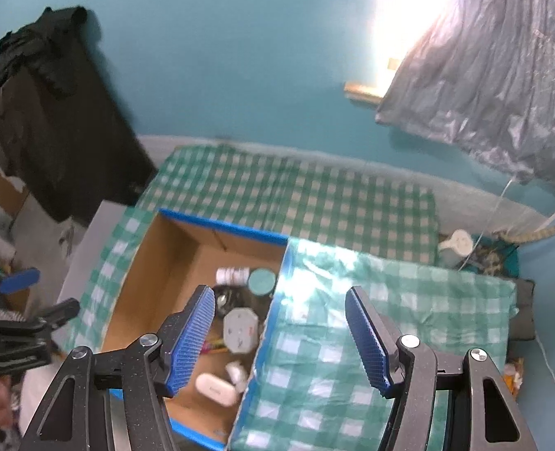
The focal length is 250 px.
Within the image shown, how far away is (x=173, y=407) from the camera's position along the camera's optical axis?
0.974ft

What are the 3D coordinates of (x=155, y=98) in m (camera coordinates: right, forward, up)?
(-0.514, 0.877, 0.534)

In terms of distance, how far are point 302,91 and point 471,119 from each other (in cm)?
53.0

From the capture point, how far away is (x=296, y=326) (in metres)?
0.39

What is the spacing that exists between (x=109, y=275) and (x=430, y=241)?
0.95 meters

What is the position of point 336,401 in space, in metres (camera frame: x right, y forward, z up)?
(0.092, 0.320, -0.275)

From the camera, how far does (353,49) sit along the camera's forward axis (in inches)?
21.08

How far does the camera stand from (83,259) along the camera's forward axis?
480 mm

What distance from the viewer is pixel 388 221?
2.741ft

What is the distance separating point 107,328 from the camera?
29.3 cm

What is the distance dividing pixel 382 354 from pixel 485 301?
0.47 m

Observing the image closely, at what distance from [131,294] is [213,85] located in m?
0.74

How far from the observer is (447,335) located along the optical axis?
1.124 feet

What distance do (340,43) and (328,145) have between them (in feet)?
1.32

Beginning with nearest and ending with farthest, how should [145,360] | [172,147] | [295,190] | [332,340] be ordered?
1. [145,360]
2. [332,340]
3. [295,190]
4. [172,147]

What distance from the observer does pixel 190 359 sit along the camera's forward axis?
3.32 inches

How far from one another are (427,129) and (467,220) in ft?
2.05

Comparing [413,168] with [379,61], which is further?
[413,168]

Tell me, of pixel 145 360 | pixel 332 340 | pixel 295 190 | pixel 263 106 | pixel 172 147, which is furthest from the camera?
pixel 172 147

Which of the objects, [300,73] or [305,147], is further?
[305,147]

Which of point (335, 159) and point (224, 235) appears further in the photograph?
point (335, 159)

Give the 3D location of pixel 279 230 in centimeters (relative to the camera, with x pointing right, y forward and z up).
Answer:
(0.7, 84.1, -1.6)

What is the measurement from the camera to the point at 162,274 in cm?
42.7
